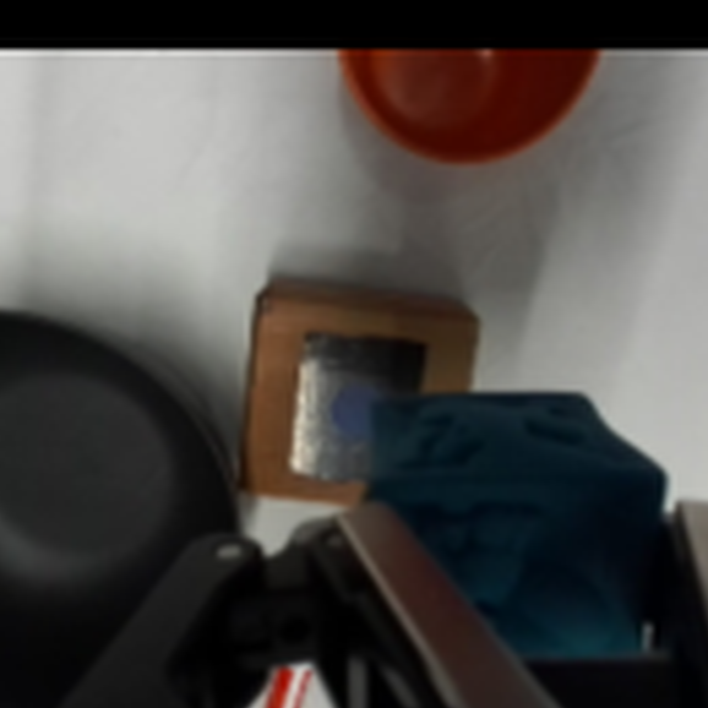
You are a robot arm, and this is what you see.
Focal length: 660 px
[INFO] camera range to the wooden block near (362, 383) (millimeters): 263
[INFO] closer one (the blue cube near (514, 520), the spot at pixel (596, 373)): blue cube near (514, 520)
[INFO] straight-line distance the spot at pixel (623, 231) to the wooden block near (362, 383) (millimeters): 132
